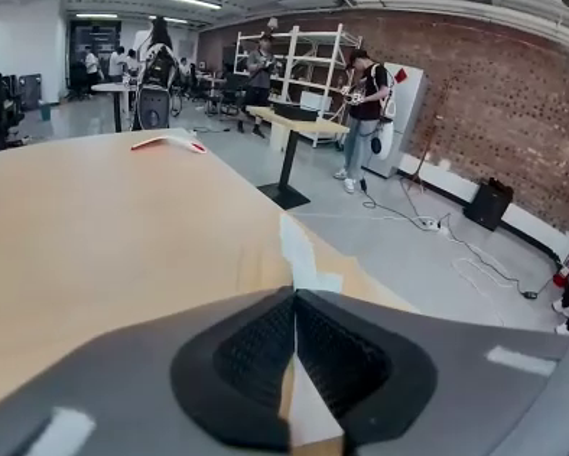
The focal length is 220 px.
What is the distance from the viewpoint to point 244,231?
0.344 metres

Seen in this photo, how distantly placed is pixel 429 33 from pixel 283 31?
3108mm

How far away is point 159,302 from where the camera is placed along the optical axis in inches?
8.86

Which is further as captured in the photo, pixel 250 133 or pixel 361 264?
pixel 250 133

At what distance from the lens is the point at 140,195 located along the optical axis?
1.184 ft

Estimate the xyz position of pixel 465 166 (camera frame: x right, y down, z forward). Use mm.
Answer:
(2487, -732, 2360)

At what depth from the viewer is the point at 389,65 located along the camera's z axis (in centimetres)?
206.8

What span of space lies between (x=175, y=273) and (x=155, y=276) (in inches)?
0.98

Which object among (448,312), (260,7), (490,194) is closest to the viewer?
(448,312)

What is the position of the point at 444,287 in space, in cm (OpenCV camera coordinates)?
(111.4, 46.9, 135.0)

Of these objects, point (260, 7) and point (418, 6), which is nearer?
point (418, 6)

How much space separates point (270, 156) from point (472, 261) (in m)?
2.548

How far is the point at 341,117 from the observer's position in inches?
135.28

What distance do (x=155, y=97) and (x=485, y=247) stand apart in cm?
363.3

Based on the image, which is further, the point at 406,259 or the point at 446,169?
the point at 446,169

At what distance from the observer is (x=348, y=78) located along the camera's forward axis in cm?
296.1

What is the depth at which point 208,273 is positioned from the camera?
270mm

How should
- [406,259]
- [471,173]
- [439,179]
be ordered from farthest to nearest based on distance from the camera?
[439,179]
[471,173]
[406,259]

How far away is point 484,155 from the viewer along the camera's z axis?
2.121 meters

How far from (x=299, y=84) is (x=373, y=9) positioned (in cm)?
187.8

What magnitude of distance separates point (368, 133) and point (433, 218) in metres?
1.199

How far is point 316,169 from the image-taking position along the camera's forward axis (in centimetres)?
267.0

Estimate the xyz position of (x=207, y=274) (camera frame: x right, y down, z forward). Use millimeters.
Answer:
(-96, 60, 268)
